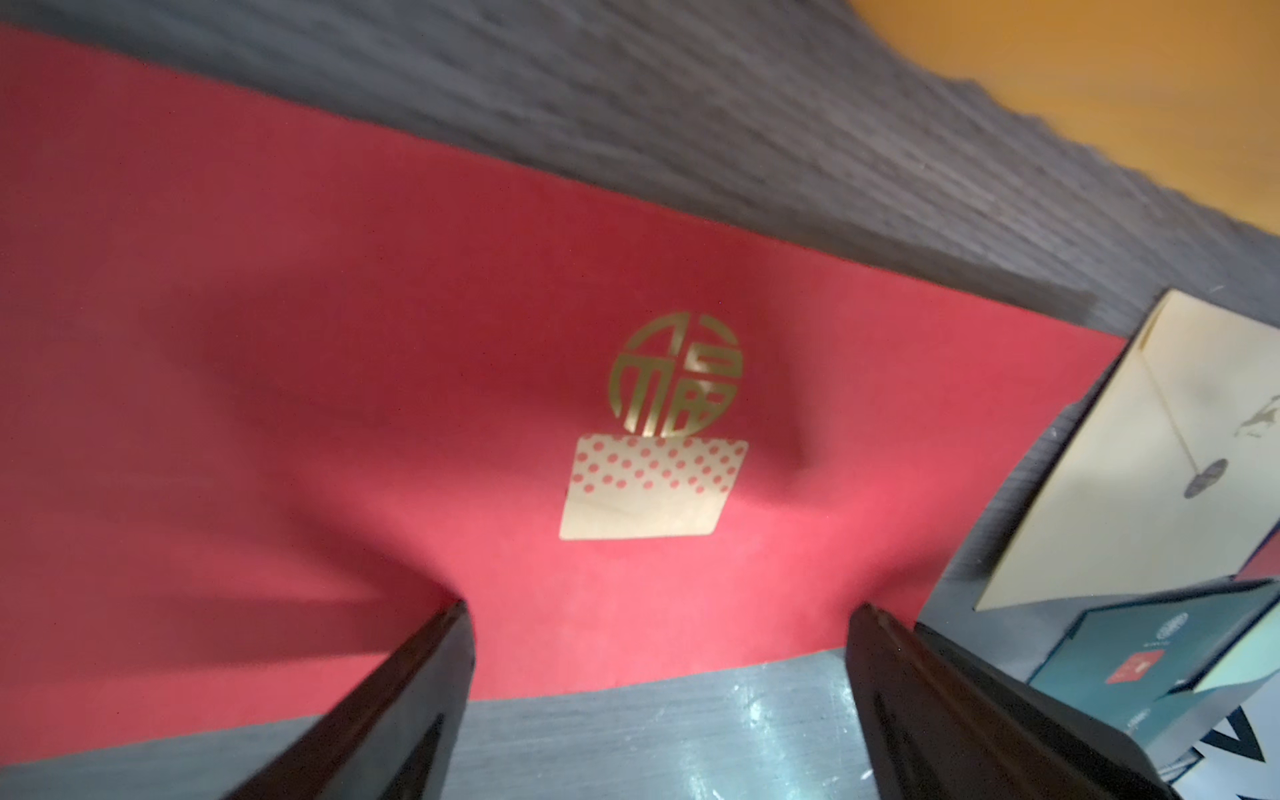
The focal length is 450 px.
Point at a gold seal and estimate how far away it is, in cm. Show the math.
Pixel: (660, 348)
Endpoints: (676, 313), (676, 436)
Apparent size = 436 - 313 = 123 px
Actual size ~ 2.2 cm
Distance from the camera = focal length * actual size / apparent size = 450 * 2.2 / 123 = 8.0 cm
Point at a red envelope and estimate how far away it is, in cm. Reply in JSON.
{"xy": [326, 318], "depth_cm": 6.0}
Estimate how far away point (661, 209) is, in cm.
6.8
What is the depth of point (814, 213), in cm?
7.7
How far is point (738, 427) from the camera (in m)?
0.088
